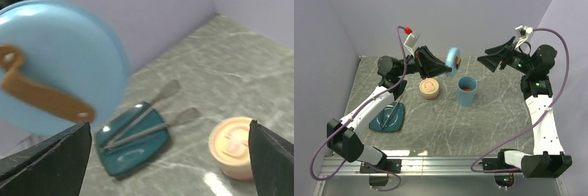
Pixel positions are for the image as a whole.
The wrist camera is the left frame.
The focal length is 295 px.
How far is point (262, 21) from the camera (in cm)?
85.5
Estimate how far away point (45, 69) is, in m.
0.199
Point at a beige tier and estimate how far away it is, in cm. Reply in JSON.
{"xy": [235, 148], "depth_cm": 57.6}
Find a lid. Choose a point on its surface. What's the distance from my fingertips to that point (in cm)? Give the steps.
Where the fingertips would meet: pixel (167, 129), depth ≈ 14.9 cm
Lid: pixel (46, 64), depth ≈ 19.8 cm
Forward = object depth − fingertip depth = 19.8 − 14.9 = 4.9 cm
Right of the fingertips ≈ -8.4 cm
Down from the fingertips ≈ -3.7 cm
Total distance = √(forward² + right² + down²) = √(4.9² + (-8.4)² + (-3.7)²) = 10.4 cm
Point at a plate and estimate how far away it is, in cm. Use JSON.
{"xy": [134, 148], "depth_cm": 73.0}
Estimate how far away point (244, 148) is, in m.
0.570
